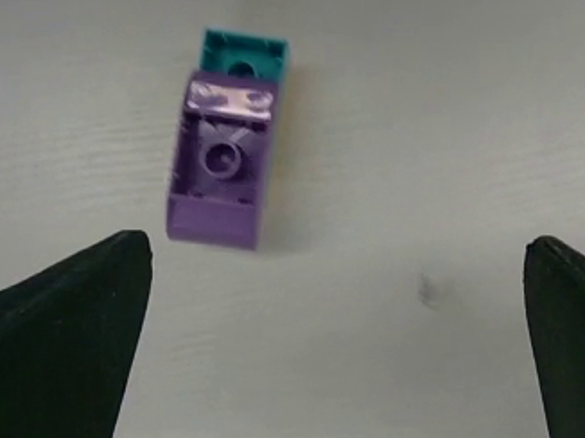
<question>What lateral correction lines the TCP up with the purple lego seen at (218,185)? I need it in mm. No need to be exact. Count right as positive.</question>
<answer>-43</answer>
<question>Ignoring left-right and up-down, how far ahead of the fingers along the gripper's axis is the teal lego seen at (234,54)? I need it in mm. No need to be exact.</question>
<answer>120</answer>
<question>In the photo, does the teal lego seen at (234,54) appear to the left of the hand?</question>
<answer>yes</answer>
